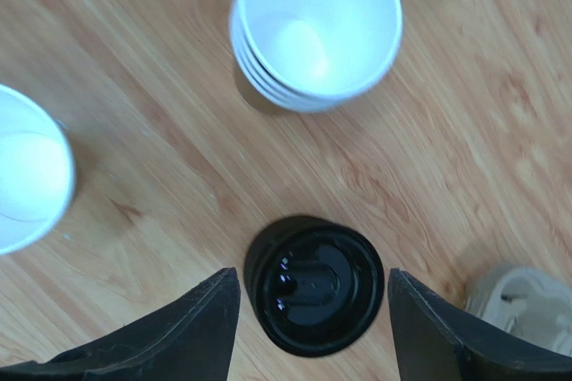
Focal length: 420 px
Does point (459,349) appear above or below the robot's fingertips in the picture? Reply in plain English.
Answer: Point (459,349) appears below the robot's fingertips in the picture.
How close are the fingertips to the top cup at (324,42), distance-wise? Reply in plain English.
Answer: Measured at the fingertips, my distance to the top cup at (324,42) is 21.3 cm.
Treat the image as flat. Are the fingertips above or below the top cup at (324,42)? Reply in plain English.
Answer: The fingertips appear below the top cup at (324,42) in the image.
